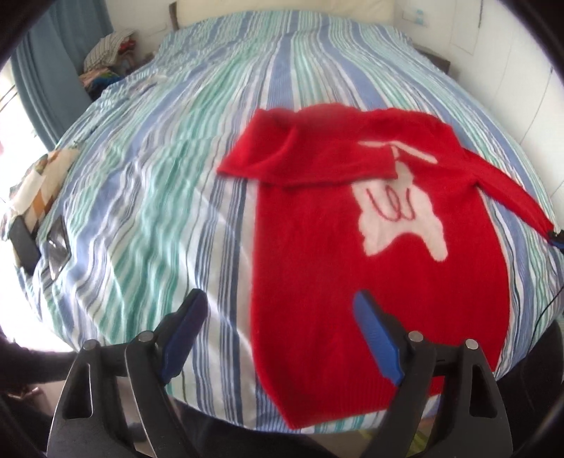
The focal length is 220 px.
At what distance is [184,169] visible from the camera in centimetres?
29.6

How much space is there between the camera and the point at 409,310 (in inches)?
6.87

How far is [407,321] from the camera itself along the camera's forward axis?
17.0 cm

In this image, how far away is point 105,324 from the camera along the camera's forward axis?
17.7 centimetres

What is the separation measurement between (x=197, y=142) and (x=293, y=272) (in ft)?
0.891

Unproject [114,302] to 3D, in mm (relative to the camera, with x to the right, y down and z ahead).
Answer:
(-193, 82, 193)

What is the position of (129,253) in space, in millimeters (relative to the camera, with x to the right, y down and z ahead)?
(-189, 25, 230)

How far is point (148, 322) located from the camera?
0.605 ft

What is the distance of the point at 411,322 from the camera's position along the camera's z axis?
0.168 meters

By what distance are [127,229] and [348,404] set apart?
1.094ft

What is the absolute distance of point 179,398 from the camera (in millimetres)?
150

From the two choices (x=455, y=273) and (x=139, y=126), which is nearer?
(x=455, y=273)

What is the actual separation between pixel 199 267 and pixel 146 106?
545 mm

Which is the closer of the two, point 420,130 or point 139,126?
point 420,130

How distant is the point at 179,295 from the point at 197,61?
94.0 cm

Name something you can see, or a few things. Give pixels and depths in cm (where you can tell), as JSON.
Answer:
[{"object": "small red sweater", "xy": [381, 268], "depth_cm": 20.0}, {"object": "patterned cloth", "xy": [39, 187]}]

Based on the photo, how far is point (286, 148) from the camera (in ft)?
0.909

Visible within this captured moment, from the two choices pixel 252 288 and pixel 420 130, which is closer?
pixel 252 288
